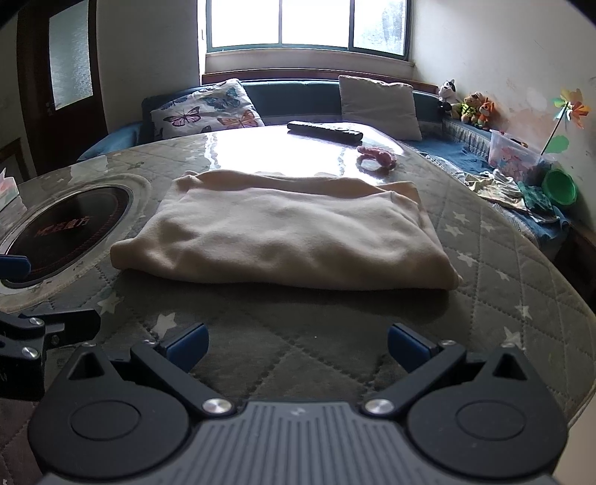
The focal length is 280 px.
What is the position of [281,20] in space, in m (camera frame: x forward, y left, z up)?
(1.882, 0.156, 2.230)

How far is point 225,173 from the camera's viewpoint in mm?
285

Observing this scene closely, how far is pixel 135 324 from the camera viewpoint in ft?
0.554

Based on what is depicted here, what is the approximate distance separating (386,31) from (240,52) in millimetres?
1544

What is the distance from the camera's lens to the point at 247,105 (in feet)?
4.834

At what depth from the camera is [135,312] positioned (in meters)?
0.177

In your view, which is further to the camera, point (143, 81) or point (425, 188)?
point (143, 81)

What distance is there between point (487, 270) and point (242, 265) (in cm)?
21.9

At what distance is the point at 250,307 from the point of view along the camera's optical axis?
0.186 metres

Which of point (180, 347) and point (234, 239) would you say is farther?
point (234, 239)

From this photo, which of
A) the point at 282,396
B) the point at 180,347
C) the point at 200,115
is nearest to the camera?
the point at 180,347

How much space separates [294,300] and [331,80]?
224.7cm

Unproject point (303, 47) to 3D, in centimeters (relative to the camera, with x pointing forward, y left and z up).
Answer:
(208.4, -5.5, 201.2)

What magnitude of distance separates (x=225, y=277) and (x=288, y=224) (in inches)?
2.57

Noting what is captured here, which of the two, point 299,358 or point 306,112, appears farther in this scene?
point 306,112

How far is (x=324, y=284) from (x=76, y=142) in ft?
8.396

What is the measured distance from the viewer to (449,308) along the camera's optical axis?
0.603 ft

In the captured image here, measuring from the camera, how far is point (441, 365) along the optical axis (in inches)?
2.79

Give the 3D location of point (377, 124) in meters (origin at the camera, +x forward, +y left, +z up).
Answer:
(1.700, -0.551, 0.924)

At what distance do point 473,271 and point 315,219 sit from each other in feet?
0.495

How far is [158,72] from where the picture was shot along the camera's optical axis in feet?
4.735

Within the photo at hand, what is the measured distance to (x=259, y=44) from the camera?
2.002 meters

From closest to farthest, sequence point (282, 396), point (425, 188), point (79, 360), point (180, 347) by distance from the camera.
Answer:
1. point (79, 360)
2. point (180, 347)
3. point (282, 396)
4. point (425, 188)
